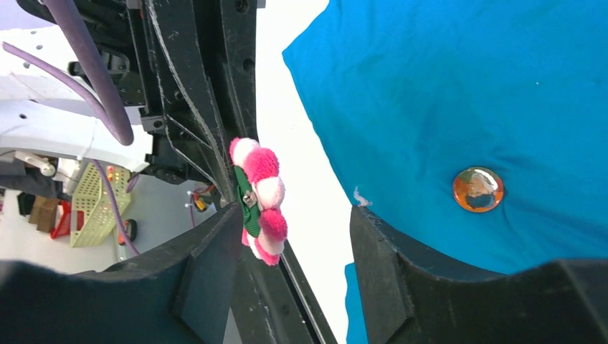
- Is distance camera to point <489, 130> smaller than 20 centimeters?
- Nope
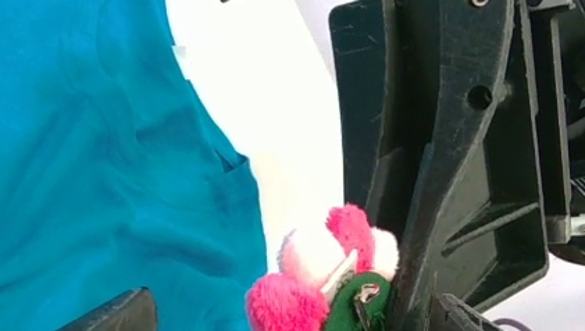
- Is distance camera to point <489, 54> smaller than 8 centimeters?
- Nope
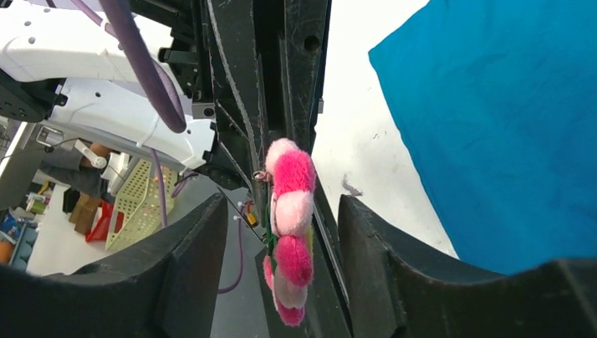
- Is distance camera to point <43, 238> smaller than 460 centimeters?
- Yep
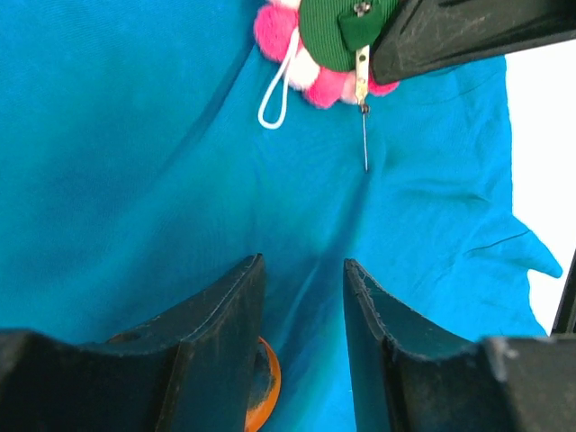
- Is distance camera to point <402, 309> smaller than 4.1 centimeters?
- Nope
